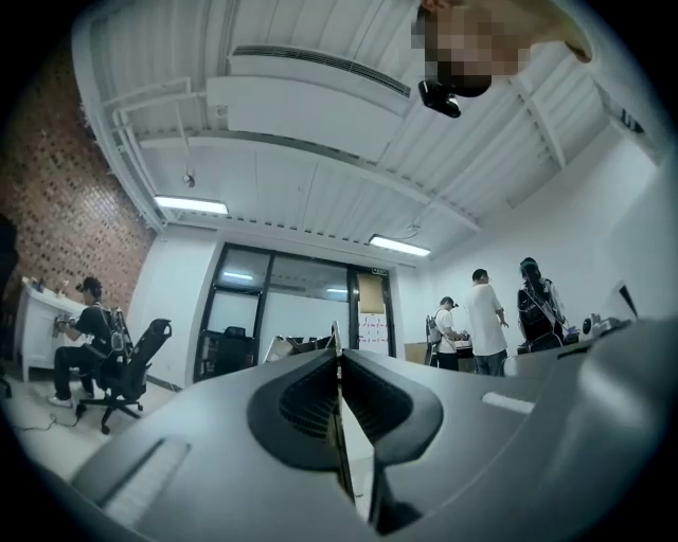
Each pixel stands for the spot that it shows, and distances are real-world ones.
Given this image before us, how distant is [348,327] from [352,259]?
1.397 meters

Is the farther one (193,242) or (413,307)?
(413,307)

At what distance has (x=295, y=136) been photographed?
1.147 meters

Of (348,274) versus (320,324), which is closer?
(320,324)

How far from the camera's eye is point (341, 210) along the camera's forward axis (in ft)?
8.033

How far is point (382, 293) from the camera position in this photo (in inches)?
137.40

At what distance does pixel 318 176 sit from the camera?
188.8 centimetres

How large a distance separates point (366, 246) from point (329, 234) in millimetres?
819

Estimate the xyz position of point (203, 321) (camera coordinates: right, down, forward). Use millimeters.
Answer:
(-2194, 845, 2056)

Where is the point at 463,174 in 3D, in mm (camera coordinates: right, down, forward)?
(1540, -1188, 1521)

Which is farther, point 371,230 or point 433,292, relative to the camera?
point 433,292

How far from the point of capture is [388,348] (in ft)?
9.811

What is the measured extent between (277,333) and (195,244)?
214.5 cm

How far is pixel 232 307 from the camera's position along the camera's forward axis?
7.730 ft

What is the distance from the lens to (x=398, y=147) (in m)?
1.487

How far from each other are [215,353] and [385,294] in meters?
3.429

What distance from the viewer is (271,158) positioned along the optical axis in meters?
1.615
